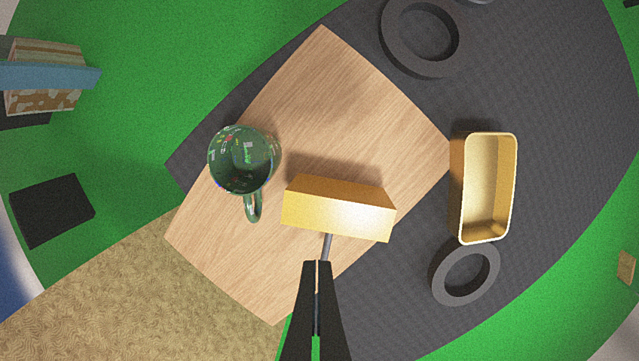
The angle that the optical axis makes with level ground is 76°.
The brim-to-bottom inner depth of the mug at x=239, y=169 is 5 cm.
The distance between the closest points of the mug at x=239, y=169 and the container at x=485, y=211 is 20 cm.
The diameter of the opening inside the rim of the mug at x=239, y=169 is 7 cm.
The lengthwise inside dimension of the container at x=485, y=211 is 13 cm.
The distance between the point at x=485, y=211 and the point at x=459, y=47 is 22 cm.
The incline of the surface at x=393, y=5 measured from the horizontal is 0°.
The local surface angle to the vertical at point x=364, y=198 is 0°.
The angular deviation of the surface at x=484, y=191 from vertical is 90°.
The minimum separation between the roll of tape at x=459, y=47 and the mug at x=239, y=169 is 16 cm.
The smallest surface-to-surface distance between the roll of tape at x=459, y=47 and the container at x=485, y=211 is 7 cm.
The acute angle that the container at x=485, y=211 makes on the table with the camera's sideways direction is 85°.
